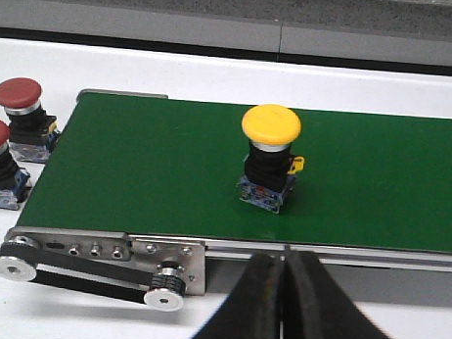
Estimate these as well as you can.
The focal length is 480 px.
1. To move the red button at (18, 93) away from the middle of the image, do I slide it right or left?
left
2. If this image were projected onto a thin translucent screen, which side of the yellow button at (270, 124) would the red button at (18, 93) seem to be on, left or right, to someone standing behind the screen?
right
